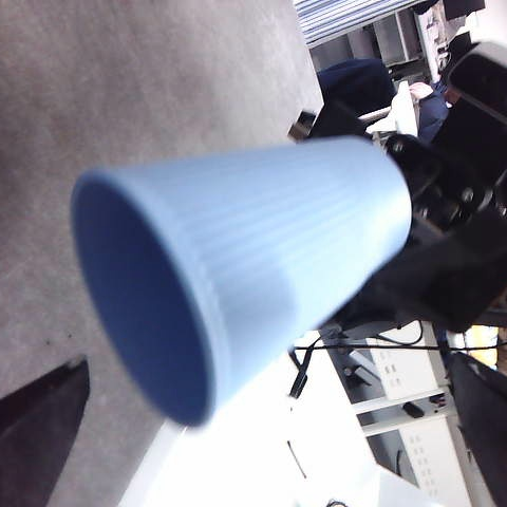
**Question:** Sideways, where's the cup located at (242, 265) compared to the fingertips, in millimetres?
**Answer:** left 7 mm

**Question:** Based on the wrist camera, what up or down move of the end effector aligns it with the cup located at (242, 265), in millimetres?
**Answer:** up 33 mm

